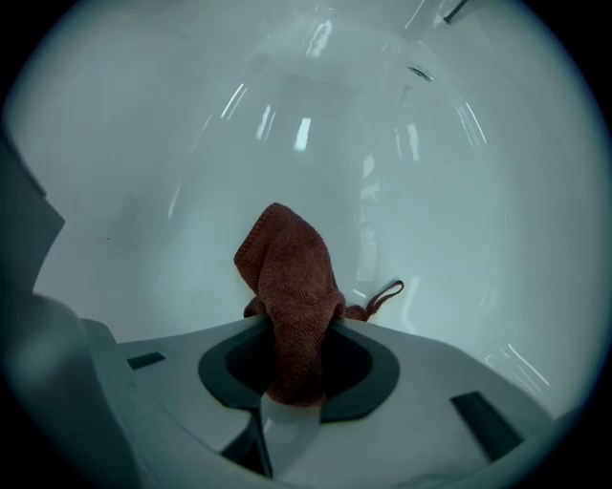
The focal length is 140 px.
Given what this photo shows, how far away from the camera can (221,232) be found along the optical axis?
14.9 centimetres

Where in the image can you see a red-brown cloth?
(288,267)

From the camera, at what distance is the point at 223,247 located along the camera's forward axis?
0.148 metres

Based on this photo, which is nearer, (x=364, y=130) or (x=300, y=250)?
(x=300, y=250)

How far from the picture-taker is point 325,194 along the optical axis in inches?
6.12

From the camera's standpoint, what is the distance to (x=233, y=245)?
0.148m

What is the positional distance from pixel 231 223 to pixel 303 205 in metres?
0.081

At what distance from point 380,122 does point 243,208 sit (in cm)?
22.4

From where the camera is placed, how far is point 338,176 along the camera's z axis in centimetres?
15.8

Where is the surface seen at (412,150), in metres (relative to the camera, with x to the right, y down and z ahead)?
(0.155, -0.132, 0.156)

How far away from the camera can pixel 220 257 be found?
5.81 inches

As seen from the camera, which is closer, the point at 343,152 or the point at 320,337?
the point at 320,337

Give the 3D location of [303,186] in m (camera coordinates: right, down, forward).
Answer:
(0.000, -0.062, 0.154)

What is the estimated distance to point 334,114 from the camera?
0.154 metres

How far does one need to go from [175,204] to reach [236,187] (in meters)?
0.088

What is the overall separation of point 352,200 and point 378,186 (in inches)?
1.60

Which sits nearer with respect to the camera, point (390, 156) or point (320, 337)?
point (320, 337)

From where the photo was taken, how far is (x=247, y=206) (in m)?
0.150
